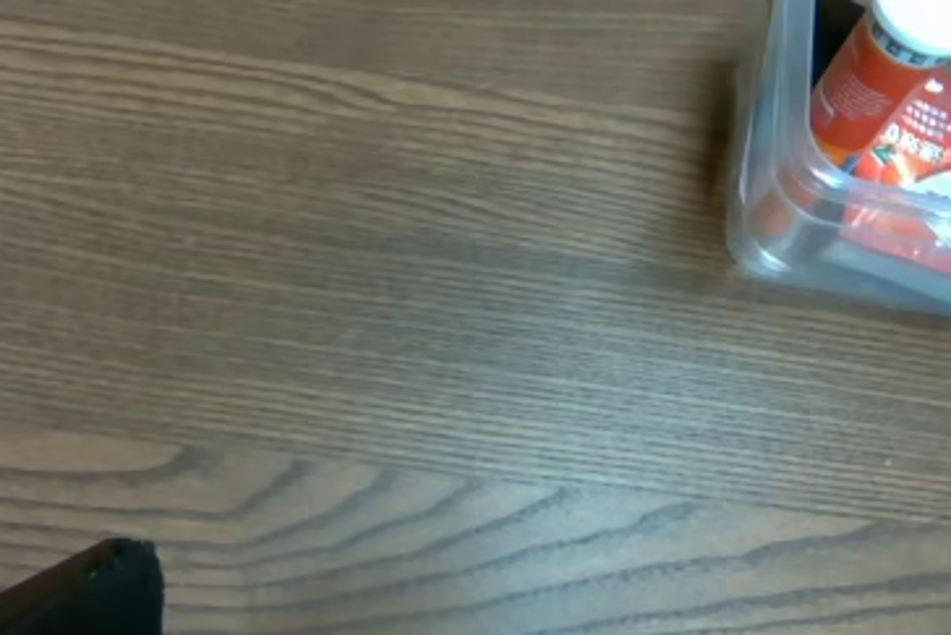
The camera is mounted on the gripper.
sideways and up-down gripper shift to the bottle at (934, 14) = right 10 centimeters, then up 4 centimeters
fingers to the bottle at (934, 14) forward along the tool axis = 17 centimeters
